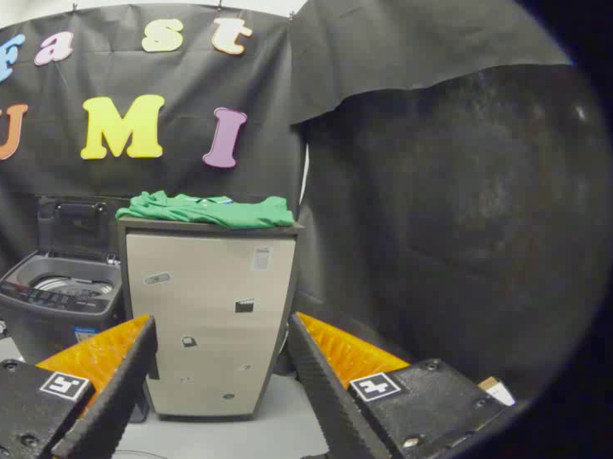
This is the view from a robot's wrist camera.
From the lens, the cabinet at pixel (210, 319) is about 0.559 meters away.
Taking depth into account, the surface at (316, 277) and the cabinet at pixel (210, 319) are 0.621 meters apart.
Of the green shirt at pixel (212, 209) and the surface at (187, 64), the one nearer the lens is the green shirt at pixel (212, 209).
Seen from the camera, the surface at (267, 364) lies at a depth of 0.671 meters.
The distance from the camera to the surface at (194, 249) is 0.497 meters.
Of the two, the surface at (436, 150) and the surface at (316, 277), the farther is the surface at (316, 277).
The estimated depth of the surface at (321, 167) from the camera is 1.053 meters.
